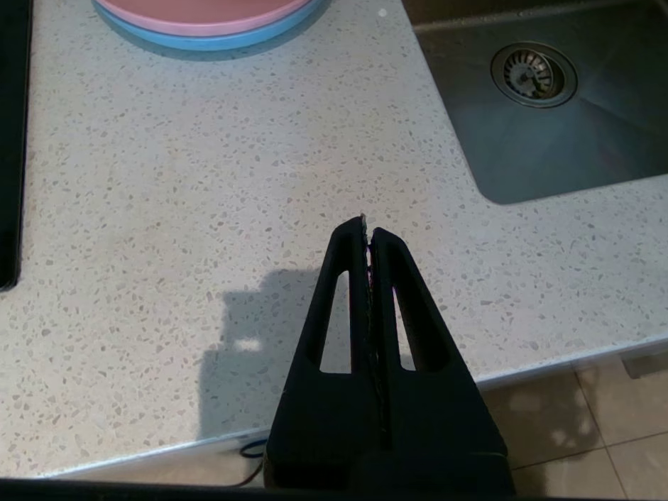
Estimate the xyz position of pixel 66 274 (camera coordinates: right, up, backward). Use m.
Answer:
(-0.167, -0.015, -0.280)

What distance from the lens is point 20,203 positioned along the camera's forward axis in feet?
0.975

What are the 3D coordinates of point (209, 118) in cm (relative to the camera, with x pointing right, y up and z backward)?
(-9.1, 9.7, -33.5)

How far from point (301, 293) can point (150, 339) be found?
92 millimetres

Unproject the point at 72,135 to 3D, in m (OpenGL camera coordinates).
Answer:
(-0.188, 0.083, -0.325)

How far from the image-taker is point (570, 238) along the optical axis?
0.301 m

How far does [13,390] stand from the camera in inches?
9.78

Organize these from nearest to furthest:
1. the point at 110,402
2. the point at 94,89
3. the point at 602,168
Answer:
1. the point at 110,402
2. the point at 94,89
3. the point at 602,168

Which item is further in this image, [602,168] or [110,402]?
[602,168]

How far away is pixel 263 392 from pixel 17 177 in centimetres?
22.3

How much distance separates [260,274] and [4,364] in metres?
0.154

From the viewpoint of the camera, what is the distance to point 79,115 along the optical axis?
333mm

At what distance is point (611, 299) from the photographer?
0.931ft

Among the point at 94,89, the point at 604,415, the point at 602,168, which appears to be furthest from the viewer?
the point at 604,415

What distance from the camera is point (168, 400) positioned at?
0.820ft

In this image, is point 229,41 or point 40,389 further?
point 229,41

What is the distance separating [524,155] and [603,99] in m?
0.155

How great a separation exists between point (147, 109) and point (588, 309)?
1.075 feet

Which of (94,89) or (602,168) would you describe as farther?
(602,168)

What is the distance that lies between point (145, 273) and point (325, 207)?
0.401 feet

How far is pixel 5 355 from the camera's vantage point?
257mm

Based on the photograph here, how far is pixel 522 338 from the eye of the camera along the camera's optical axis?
0.891 ft

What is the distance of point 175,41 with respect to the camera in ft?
1.099
